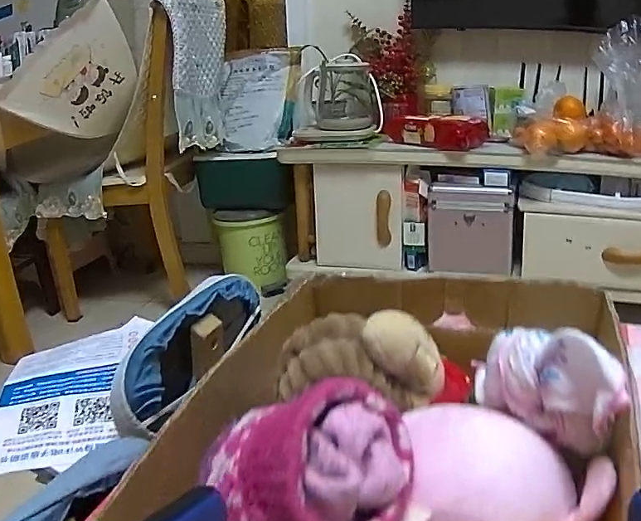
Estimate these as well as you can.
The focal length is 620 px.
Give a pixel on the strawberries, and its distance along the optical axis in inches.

strawberries not visible

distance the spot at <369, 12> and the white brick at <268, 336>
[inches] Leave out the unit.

can't see any white brick

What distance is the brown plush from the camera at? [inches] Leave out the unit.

10.6

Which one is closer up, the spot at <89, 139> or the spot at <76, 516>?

spot at <76, 516>

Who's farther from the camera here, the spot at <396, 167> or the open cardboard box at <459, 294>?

spot at <396, 167>

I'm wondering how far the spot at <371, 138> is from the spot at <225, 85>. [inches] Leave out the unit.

19.4

